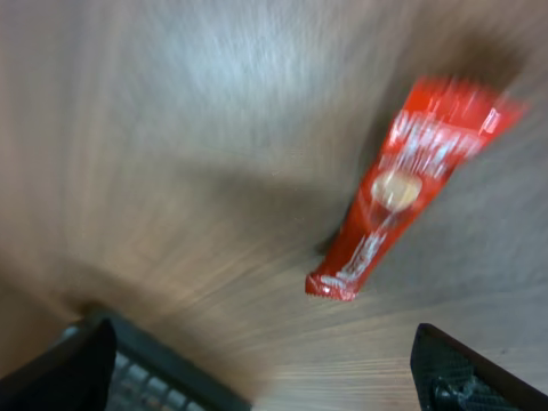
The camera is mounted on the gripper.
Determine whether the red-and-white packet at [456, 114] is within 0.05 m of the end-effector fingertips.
no
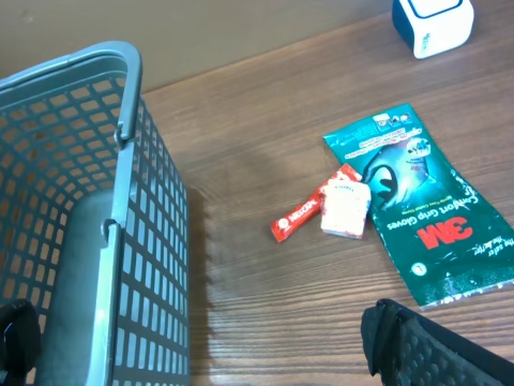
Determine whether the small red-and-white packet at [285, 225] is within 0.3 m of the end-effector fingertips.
no
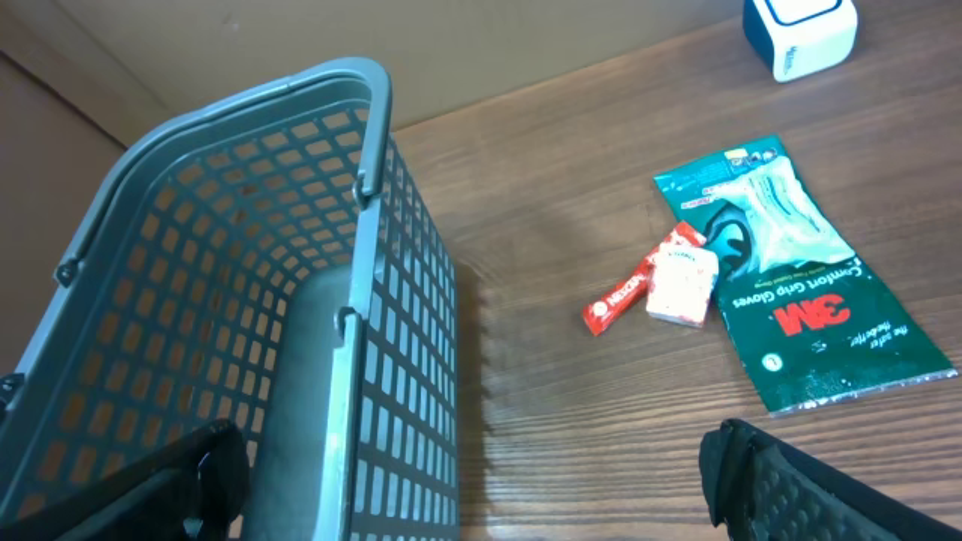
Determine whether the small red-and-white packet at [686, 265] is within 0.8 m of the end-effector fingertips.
yes
